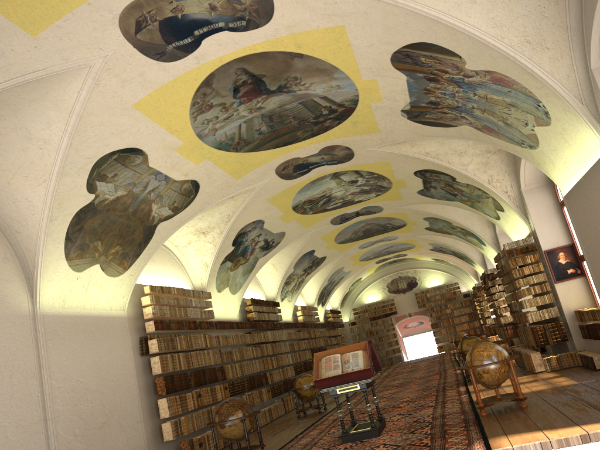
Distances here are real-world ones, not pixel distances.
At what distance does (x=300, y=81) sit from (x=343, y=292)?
30.4 meters

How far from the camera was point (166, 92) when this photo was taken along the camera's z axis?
9973 mm

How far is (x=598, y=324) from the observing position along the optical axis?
43.3 feet

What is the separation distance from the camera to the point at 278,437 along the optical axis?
14349 mm

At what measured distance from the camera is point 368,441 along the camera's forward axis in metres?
10.5

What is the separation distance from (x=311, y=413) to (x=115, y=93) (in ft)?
43.4

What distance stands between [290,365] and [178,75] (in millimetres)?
17769

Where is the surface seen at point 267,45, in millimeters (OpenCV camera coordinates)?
(-592, -3458, 9456)

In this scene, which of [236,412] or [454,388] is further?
[454,388]

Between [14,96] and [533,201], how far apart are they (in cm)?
1374

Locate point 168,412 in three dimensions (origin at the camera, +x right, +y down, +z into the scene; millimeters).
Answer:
(-3414, 4590, 13485)

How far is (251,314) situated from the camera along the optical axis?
2161cm

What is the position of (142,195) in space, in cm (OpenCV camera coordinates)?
(-380, -95, 1250)

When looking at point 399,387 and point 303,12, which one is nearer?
point 303,12

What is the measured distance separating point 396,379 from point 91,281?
1597cm

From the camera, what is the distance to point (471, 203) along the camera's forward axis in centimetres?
1891

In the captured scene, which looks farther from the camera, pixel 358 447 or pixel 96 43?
pixel 358 447

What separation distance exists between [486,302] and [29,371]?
2577 cm

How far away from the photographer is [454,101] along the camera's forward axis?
36.4ft

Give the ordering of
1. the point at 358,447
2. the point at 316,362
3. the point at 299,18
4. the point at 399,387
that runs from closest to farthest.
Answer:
1. the point at 299,18
2. the point at 358,447
3. the point at 316,362
4. the point at 399,387

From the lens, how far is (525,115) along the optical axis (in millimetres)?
10050

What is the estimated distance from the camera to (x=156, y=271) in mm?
16126

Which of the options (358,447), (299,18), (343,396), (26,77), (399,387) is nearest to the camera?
(26,77)
